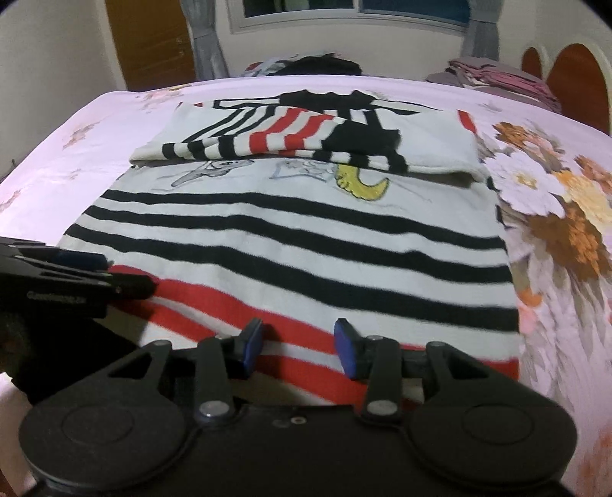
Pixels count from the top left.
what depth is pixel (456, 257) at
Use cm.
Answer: The camera is 18.5 cm from pixel (456, 257).
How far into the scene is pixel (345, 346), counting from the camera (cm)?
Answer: Depth: 11.0 cm.
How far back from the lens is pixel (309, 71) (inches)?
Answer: 45.0 in from the camera.
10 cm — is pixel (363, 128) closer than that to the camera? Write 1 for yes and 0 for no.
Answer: 0
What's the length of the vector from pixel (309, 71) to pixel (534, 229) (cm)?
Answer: Best guess: 129.6 cm.
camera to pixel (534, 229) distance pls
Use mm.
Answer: I'd estimate 200 mm.
